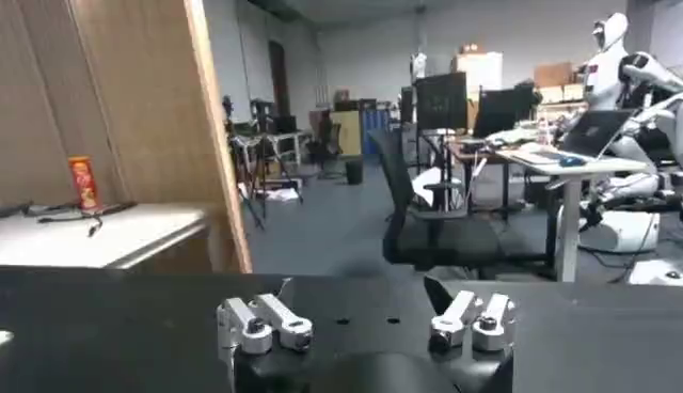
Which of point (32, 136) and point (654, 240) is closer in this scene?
point (32, 136)

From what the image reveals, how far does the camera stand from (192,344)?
1.542ft

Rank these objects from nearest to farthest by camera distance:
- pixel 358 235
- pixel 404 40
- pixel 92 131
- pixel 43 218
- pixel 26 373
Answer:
1. pixel 26 373
2. pixel 43 218
3. pixel 92 131
4. pixel 358 235
5. pixel 404 40

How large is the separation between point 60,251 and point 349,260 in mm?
2065

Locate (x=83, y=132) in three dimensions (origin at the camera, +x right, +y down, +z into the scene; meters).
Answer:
(-1.236, -0.323, 1.633)

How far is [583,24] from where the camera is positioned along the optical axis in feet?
20.545

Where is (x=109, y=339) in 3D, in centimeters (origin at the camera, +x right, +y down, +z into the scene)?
(-34.0, 20.0, 49.9)

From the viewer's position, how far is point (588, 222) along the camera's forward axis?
5.471 feet

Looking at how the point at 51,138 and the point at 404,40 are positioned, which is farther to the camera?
the point at 404,40

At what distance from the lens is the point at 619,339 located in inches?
15.92

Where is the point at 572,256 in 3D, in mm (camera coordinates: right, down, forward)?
(1036, 252, 1562)

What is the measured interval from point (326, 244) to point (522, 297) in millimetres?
2715

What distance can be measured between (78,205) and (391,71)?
6.631 meters

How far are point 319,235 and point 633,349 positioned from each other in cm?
308.8

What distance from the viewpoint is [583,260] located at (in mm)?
2294

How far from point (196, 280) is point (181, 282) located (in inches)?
1.10

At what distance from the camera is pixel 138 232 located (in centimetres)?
105.8

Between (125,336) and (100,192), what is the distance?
1.476 m

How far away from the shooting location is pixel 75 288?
67.5 centimetres

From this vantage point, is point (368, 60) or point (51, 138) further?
point (368, 60)

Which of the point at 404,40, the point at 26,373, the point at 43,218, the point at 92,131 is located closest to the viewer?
the point at 26,373

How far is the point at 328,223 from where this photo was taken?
3.736m

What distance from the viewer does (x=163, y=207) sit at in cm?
137.4
